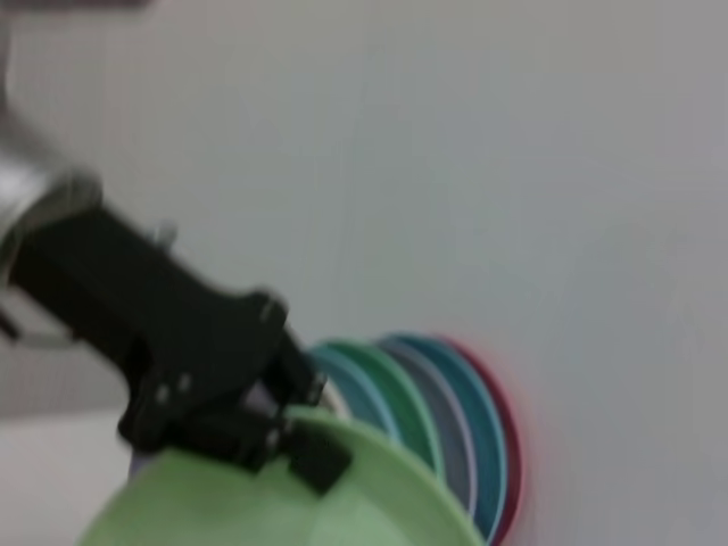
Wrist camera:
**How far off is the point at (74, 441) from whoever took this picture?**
0.825 m

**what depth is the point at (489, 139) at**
0.562 m

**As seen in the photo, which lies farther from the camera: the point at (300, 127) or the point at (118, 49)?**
the point at (118, 49)

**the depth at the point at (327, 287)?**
0.693 m

